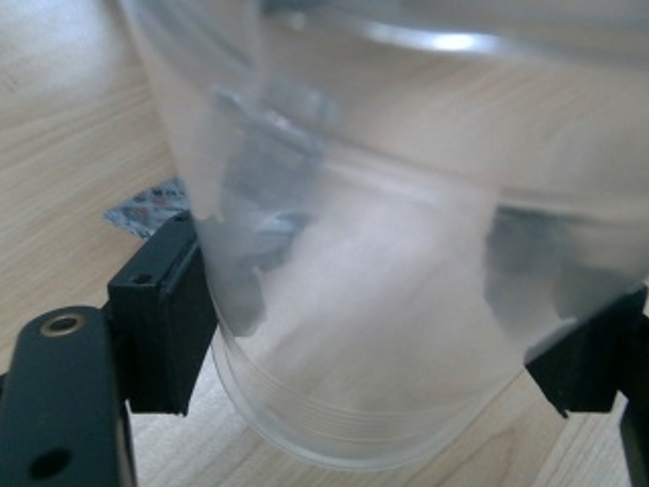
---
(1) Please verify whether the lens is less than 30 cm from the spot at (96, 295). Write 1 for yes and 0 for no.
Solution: 1
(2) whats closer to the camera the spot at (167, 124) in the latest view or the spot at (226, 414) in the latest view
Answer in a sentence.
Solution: Looking at the spot at (167, 124) in the latest view and the spot at (226, 414) in the latest view, what sits nearer the lens is the spot at (226, 414) in the latest view.
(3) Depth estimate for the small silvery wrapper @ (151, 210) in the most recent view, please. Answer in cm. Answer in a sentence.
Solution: Relative to the camera, the small silvery wrapper @ (151, 210) in the most recent view sits at a depth of 16 cm.
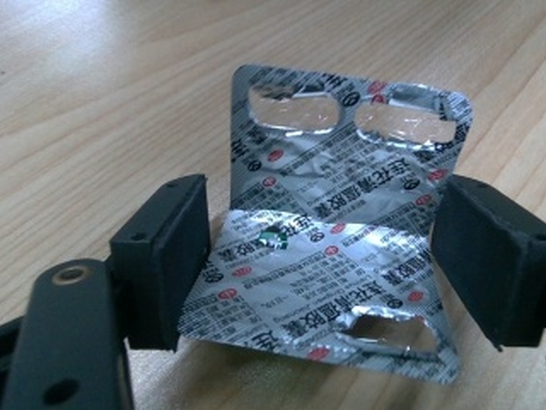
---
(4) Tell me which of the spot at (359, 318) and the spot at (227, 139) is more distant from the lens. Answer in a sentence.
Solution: Looking at the spot at (359, 318) and the spot at (227, 139), the one further back is the spot at (227, 139).
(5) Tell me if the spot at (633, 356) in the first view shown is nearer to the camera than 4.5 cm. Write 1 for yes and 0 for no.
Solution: 0
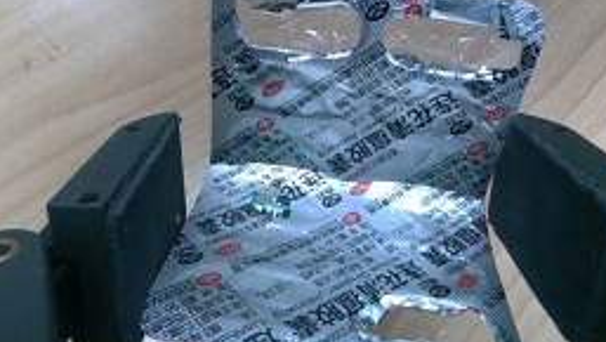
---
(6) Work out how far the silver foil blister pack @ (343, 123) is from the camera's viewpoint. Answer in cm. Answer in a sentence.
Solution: The distance between the lens and the silver foil blister pack @ (343, 123) is 11 cm.
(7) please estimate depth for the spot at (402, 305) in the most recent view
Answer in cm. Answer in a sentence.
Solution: The spot at (402, 305) in the most recent view has a depth from the camera of 9 cm.
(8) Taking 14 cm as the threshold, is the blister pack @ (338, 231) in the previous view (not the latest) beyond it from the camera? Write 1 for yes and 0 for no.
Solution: 0
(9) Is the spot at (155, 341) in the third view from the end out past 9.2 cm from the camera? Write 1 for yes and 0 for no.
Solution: 0
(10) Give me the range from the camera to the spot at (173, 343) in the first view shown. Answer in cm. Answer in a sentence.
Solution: The spot at (173, 343) in the first view shown lies at roughly 8 cm from the camera.
